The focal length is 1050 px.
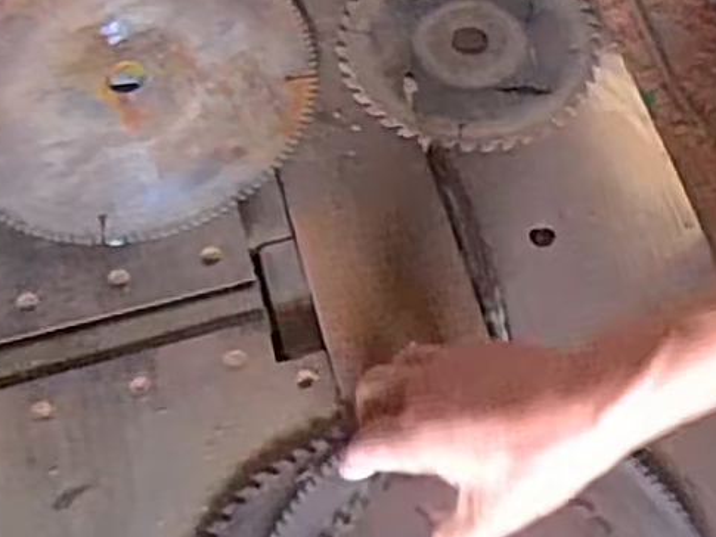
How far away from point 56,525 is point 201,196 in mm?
207

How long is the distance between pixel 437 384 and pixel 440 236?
16.1 centimetres

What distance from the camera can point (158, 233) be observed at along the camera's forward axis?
2.118 feet

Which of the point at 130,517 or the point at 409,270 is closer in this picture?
the point at 130,517

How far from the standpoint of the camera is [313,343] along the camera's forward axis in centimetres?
61.5

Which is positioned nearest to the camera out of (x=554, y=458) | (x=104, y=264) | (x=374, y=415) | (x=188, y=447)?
(x=554, y=458)

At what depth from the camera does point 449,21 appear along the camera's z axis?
0.712m

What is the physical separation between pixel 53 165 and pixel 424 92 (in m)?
0.237

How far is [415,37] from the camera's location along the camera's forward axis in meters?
0.707

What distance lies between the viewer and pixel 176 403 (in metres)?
0.596

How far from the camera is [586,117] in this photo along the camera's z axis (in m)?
0.675

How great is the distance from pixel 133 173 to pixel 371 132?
0.150 m

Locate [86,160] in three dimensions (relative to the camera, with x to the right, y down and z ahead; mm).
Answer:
(-167, -67, 672)

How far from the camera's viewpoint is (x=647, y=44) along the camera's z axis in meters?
1.611

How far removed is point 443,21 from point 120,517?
1.243ft

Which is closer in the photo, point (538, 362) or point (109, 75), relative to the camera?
point (538, 362)

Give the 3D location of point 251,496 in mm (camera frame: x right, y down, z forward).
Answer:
(-56, 121, 568)

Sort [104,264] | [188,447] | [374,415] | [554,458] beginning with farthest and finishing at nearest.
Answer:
1. [104,264]
2. [188,447]
3. [374,415]
4. [554,458]

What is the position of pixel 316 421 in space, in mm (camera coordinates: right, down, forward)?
(-23, 85, 591)

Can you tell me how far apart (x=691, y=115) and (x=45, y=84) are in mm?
1093

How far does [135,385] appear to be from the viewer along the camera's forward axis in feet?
1.976

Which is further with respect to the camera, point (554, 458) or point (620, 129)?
point (620, 129)

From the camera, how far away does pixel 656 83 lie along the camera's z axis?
157.0 centimetres
